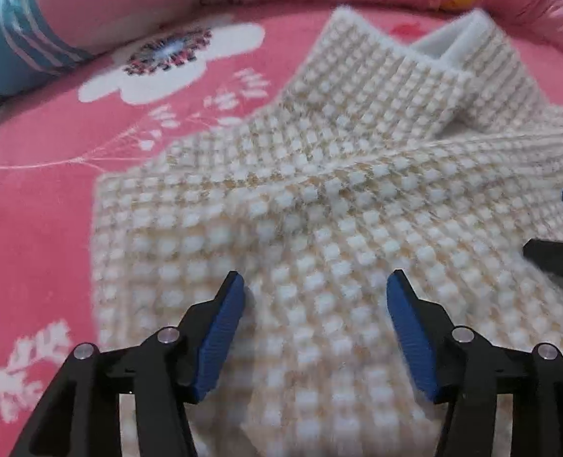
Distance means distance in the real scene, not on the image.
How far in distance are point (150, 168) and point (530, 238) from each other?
24.4 cm

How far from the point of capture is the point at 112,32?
0.338 metres

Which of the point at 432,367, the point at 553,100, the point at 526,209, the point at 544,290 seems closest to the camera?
the point at 432,367

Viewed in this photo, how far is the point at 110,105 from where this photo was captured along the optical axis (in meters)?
0.281

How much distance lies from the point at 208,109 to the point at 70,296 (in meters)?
0.186

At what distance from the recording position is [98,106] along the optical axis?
28.4 cm

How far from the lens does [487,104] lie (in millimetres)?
193

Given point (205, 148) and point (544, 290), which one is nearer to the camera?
point (544, 290)

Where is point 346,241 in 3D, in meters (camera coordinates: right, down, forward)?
(0.032, 0.007, 0.148)

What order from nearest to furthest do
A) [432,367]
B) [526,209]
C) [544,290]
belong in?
1. [432,367]
2. [544,290]
3. [526,209]

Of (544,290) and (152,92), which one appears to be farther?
(152,92)

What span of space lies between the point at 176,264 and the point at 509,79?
290 mm

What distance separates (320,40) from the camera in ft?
0.661

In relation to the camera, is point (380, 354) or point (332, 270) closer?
point (380, 354)

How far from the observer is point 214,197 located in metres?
0.167

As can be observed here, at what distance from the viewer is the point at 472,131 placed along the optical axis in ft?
0.651

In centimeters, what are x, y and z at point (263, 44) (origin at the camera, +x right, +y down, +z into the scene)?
(-2.5, -21.0, 30.6)

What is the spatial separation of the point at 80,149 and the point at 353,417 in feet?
0.989

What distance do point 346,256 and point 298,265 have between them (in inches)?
0.92

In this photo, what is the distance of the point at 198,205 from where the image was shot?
0.536ft

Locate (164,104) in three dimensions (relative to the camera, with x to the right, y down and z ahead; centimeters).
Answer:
(-11.7, -11.7, 26.3)

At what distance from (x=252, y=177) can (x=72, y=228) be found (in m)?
0.139

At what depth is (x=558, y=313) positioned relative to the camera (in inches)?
4.22
